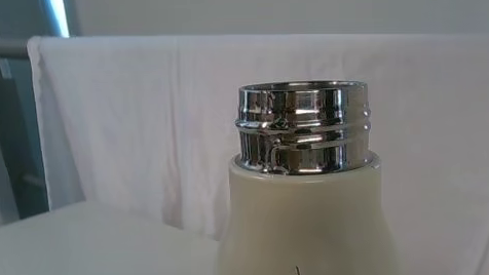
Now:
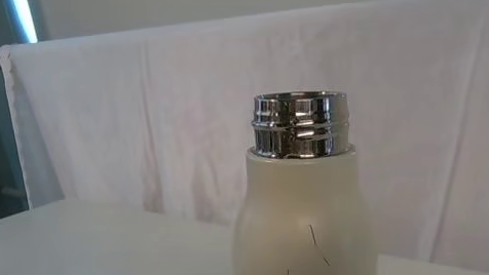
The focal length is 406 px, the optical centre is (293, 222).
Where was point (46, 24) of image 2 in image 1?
[78, 12]
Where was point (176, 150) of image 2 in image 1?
[200, 163]
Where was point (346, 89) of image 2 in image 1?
[387, 126]
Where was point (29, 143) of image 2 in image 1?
[52, 138]
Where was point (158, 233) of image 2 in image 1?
[177, 253]
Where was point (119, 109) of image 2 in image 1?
[145, 115]
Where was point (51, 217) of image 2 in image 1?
[70, 221]
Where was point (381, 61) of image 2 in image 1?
[429, 101]
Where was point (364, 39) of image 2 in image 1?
[412, 75]
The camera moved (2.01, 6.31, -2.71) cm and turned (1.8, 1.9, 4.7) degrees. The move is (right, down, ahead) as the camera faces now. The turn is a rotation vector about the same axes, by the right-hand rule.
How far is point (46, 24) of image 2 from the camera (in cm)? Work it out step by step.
In image 1: (78, 12)
Lens distortion: small
With the camera's turn undone = (78, 12) rotated by (-1.8, -1.9, -4.7) degrees = (48, 43)
Parallax in y = 43 − 24 = 19 px
Pixels from centre = 43 − 222 = -179 px
Depth = (focal length × move down − pixels from centre × move ahead) ÷ parallax = (406 × 6.31 − (-179) × (-2.71)) ÷ 19 = (2561.86 − 485.09) ÷ 19 = 2076.77 ÷ 19 = 109.3 cm
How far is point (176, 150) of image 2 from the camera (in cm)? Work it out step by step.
In image 1: (200, 163)
Lens distortion: small
With the camera's turn undone = (200, 163) rotated by (-1.8, -1.9, -4.7) degrees = (182, 184)
Parallax in y = 184 − 150 = 34 px
Pixels from centre = 184 − 222 = -38 px
Depth = (focal length × move down − pixels from centre × move ahead) ÷ parallax = (406 × 6.31 − (-38) × (-2.71)) ÷ 34 = (2561.86 − 102.98) ÷ 34 = 2458.88 ÷ 34 = 72.3 cm
